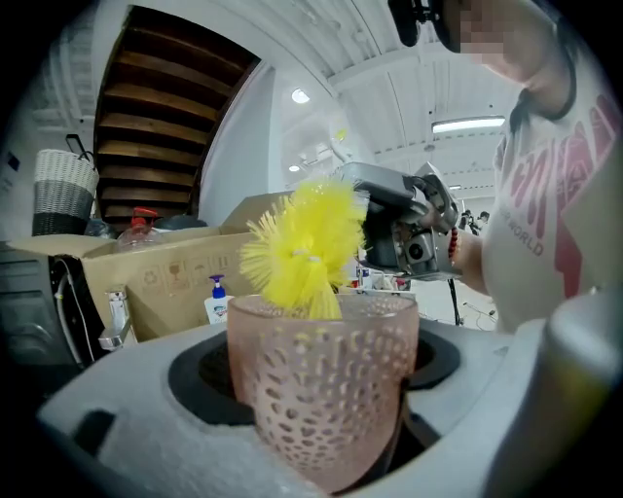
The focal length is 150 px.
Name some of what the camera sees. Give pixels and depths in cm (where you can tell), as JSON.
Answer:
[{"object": "bristles", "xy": [304, 247], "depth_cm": 7.4}, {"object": "cup", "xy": [326, 389]}]

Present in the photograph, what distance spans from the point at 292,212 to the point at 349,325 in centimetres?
6.1

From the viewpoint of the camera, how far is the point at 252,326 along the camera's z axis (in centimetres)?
4.8

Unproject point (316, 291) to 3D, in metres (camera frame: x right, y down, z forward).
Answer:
(0.001, 0.021, 0.066)

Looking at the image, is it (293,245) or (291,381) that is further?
(293,245)

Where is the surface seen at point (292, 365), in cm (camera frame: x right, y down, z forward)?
(-0.8, 4.1, 4.2)

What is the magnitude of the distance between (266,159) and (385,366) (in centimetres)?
99.1

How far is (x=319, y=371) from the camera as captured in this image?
41 millimetres

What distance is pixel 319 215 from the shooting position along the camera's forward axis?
3.00 inches

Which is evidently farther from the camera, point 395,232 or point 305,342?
point 395,232

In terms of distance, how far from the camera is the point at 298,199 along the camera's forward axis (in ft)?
0.264

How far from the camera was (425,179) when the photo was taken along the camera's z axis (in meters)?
0.125

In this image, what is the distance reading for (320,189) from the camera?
80 millimetres

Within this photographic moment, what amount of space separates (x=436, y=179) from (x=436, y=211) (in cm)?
3.4

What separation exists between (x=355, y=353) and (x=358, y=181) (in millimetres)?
114

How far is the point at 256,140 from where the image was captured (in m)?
0.865

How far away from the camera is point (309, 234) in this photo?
75 mm

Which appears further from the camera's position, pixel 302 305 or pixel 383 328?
pixel 302 305
